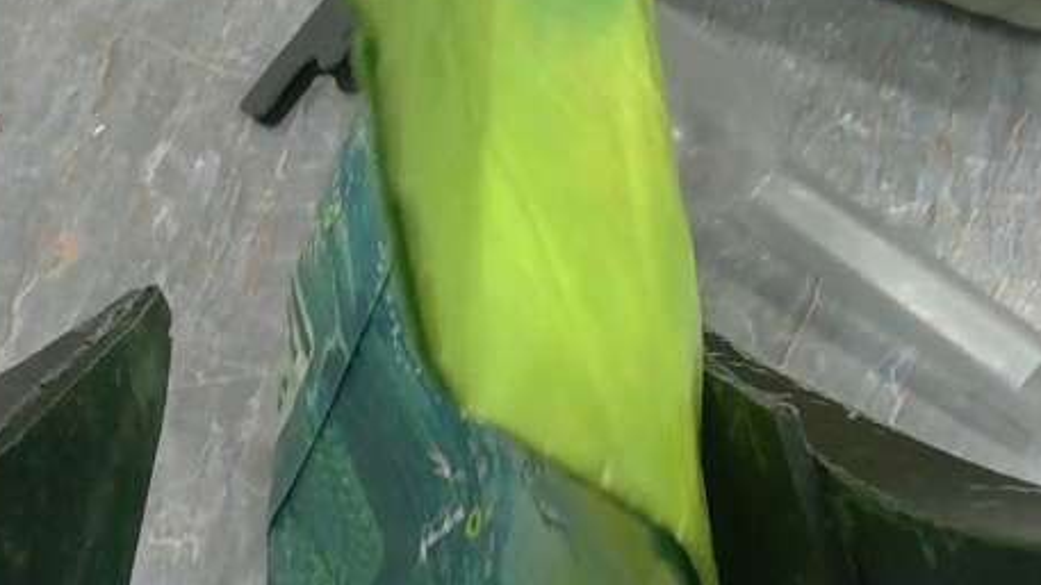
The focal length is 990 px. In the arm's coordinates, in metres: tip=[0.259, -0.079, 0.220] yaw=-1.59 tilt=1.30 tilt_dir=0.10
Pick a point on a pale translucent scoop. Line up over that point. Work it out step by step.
Pale translucent scoop: at (987, 351)
Spot straight below the gripper: (632, 468)
Offset right in the picture ≈ 0.112 m
Offset up in the picture ≈ 0.030 m
Picture right, in the arm's axes = (cos(yaw), sin(yaw)) = (cos(-1.59), sin(-1.59)) = (-0.019, -1.000)
Picture up, in the arm's axes = (-sin(yaw), cos(yaw)) = (1.000, -0.019)
Move = offset right * picture right + offset up * picture up = 0.112 * (-0.019, -1.000) + 0.030 * (1.000, -0.019) = (0.028, -0.113) m
Target = tip + move = (0.259, -0.079) + (0.028, -0.113) = (0.287, -0.192) m
Length of the move = sqrt(0.028^2 + (-0.113)^2) = 0.116 m
Already lined up (within 0.02 m)? 0.116 >= 0.02, so no
